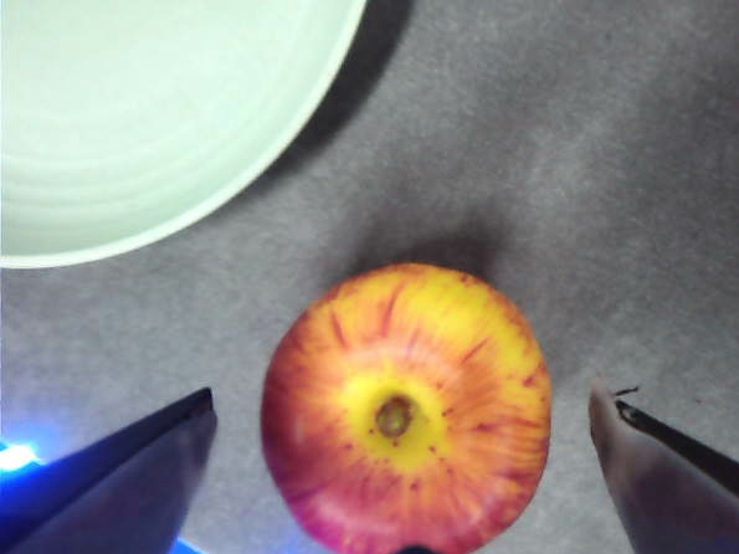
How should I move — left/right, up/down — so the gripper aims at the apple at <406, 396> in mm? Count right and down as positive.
(+0, -10)
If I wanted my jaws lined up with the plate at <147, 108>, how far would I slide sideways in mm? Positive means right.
-78
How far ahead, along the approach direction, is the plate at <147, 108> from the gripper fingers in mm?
64
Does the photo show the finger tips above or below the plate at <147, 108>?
below
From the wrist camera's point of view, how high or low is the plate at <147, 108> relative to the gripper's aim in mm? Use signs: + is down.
-64
